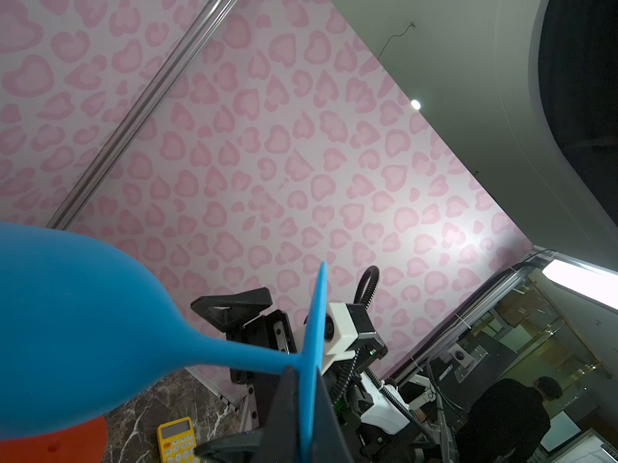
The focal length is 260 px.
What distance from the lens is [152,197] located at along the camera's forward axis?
70.7 cm

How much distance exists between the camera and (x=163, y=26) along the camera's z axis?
537mm

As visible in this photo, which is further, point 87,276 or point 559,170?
point 559,170

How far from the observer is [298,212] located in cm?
74.2

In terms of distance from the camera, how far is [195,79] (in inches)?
25.56

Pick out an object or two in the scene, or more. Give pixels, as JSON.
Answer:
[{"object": "blue wine glass", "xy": [38, 321]}]

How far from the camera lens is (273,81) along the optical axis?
2.178 ft

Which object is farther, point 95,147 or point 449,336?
point 449,336

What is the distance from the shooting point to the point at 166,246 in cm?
73.8

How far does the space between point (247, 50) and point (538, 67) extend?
1991mm

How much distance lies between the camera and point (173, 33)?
1.873 feet

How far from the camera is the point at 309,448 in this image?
63mm

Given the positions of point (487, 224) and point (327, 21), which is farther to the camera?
point (487, 224)

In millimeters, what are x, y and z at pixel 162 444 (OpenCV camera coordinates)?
(-312, 423, 537)

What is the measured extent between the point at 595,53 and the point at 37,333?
2744 millimetres

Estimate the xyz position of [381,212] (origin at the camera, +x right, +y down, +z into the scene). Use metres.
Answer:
(0.207, -0.051, 0.754)

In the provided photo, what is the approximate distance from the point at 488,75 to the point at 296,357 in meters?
2.46

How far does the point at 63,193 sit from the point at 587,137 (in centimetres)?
296.1
